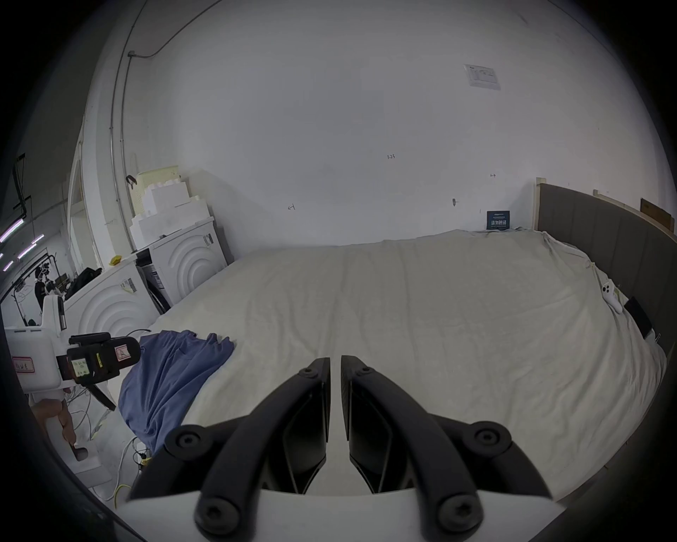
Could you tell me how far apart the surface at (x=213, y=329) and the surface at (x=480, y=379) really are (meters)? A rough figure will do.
about 0.76 metres

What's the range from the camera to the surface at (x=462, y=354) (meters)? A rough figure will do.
about 0.36 metres

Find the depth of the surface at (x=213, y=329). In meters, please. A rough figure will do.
about 0.58 metres

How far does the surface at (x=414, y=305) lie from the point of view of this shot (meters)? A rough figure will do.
about 0.54 metres

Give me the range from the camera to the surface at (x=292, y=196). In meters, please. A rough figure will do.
about 1.18 metres

